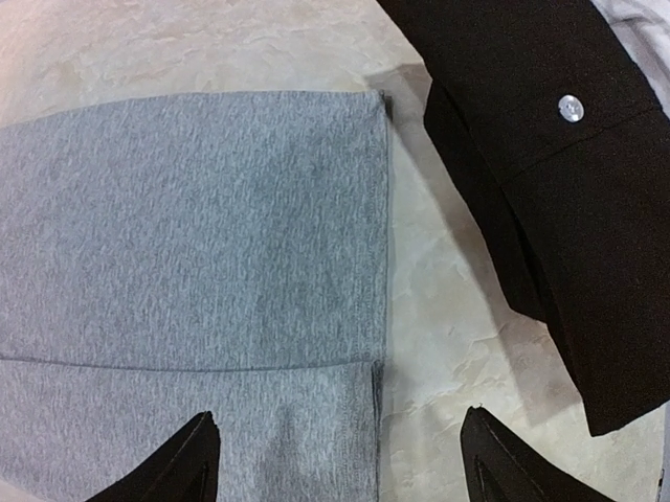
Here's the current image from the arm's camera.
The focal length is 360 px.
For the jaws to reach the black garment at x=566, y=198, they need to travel 8.9 cm right, 5.5 cm up and 5.4 cm forward.
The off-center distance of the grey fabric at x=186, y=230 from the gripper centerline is 9.5 cm left.
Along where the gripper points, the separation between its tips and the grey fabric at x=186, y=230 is 13.7 cm.
